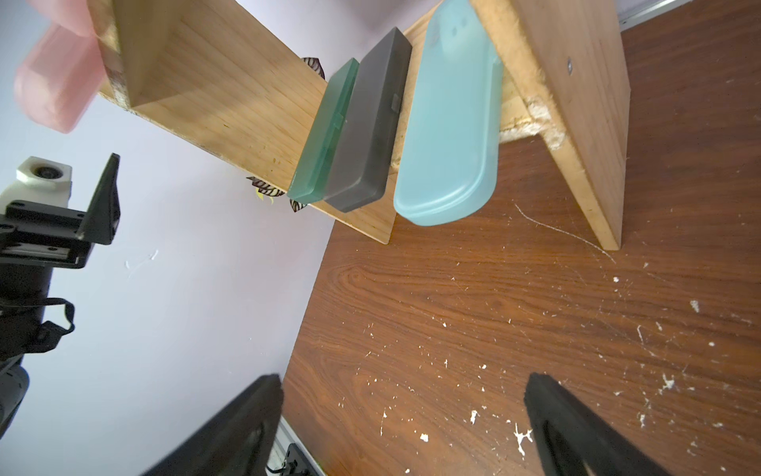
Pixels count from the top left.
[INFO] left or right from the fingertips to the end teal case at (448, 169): right
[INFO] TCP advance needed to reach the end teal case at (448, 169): 10.4 cm
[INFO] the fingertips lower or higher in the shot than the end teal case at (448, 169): lower
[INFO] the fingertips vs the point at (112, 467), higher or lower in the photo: higher
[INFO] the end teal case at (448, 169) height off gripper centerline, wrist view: up 5.1 cm
